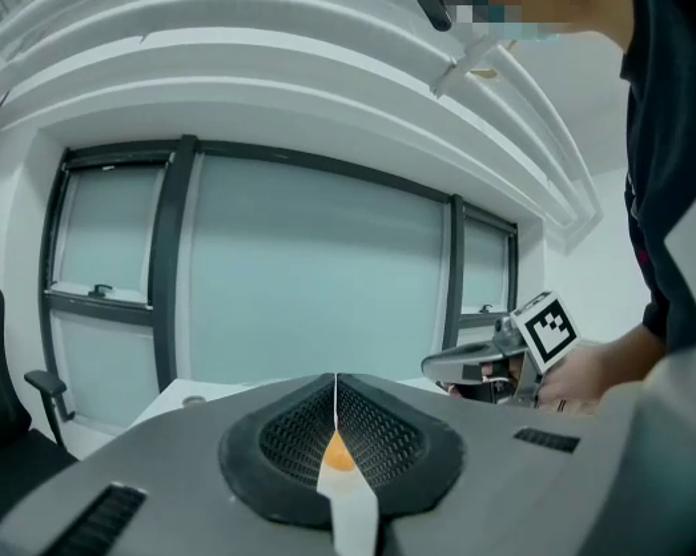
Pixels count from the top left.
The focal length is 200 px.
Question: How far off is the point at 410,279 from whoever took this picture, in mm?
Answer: 1288

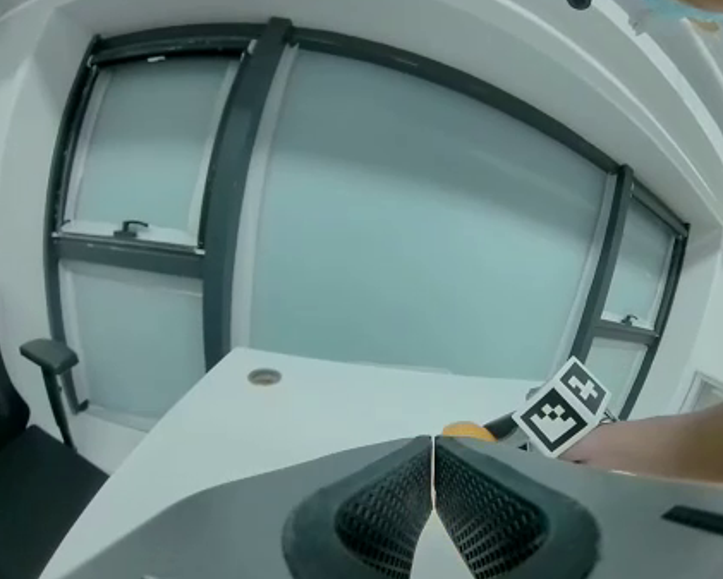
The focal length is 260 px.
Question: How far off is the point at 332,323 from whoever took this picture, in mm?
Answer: 1062

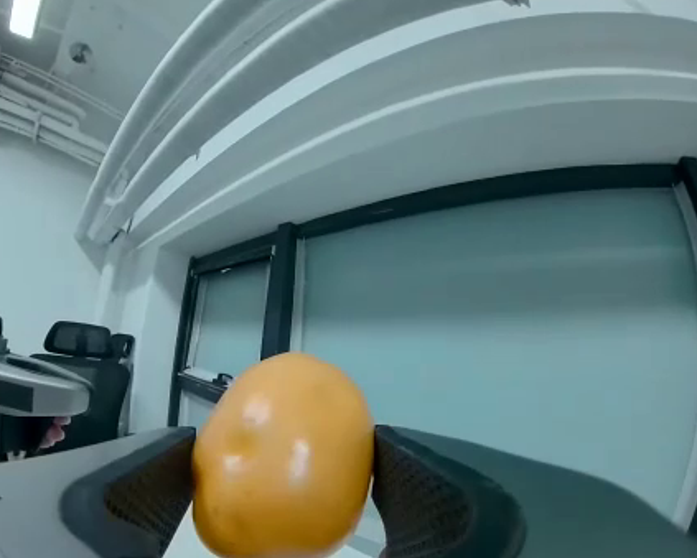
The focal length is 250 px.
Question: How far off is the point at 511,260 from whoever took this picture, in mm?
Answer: 819

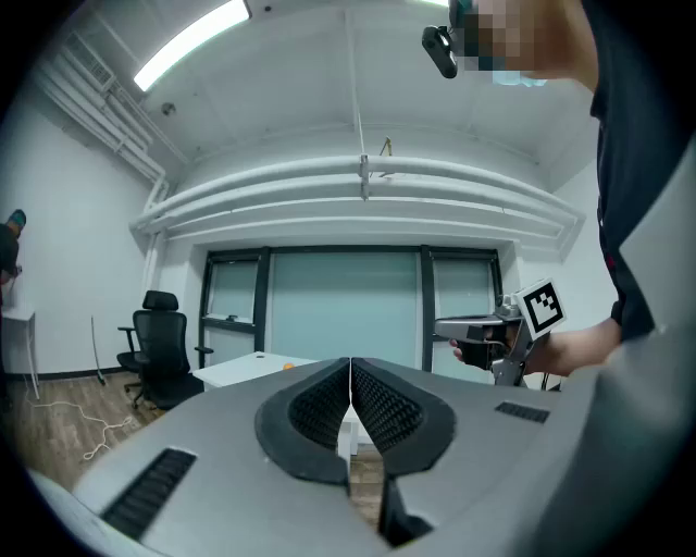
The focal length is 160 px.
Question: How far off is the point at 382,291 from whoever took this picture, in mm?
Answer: 1643

